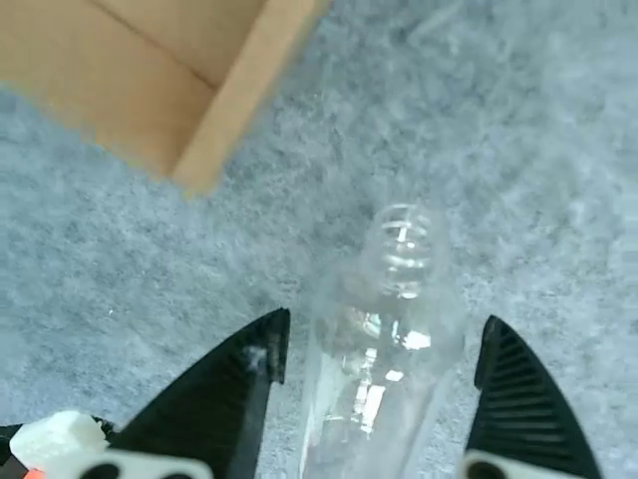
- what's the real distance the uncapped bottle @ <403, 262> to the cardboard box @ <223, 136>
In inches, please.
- 2.9 inches
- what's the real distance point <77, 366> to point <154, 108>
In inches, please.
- 6.1 inches
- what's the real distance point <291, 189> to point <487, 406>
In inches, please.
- 2.9 inches
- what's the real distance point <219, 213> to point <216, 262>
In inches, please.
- 0.8 inches
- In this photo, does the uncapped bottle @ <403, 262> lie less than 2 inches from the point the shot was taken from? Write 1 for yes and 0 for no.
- 0
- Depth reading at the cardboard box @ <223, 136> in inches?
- 2.9 inches
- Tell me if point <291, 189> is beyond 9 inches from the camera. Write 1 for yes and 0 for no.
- 0
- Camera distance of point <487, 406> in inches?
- 3.6 inches
